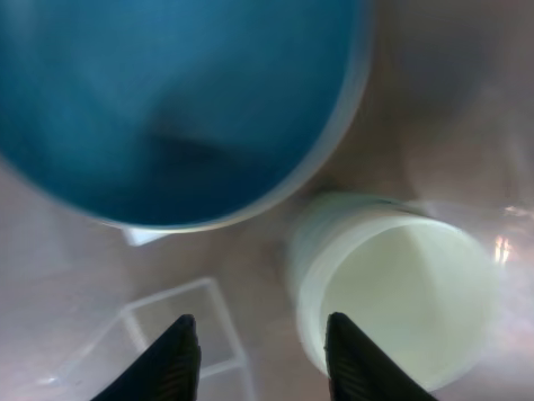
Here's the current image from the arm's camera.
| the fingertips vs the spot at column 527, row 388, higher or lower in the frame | higher |
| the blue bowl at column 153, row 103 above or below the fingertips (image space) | above |
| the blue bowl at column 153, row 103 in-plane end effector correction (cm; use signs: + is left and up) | (7, 3) |
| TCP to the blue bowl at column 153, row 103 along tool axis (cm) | 17 |
